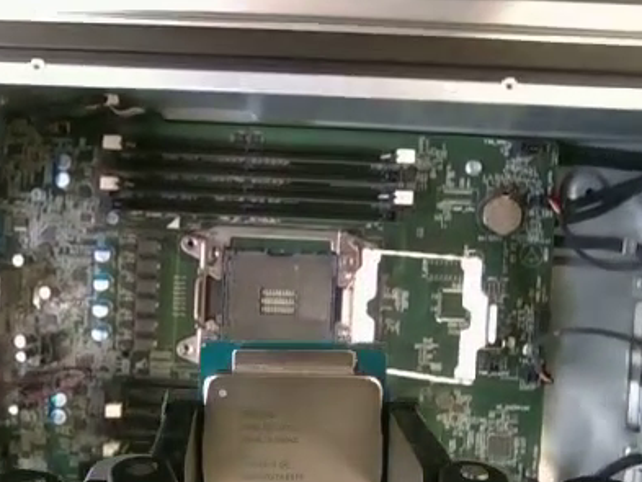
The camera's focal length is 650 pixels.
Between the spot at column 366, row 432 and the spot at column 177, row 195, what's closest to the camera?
spot at column 366, row 432
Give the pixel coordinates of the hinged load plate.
column 435, row 303
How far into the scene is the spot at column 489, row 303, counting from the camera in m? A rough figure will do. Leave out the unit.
0.32
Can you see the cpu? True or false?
true
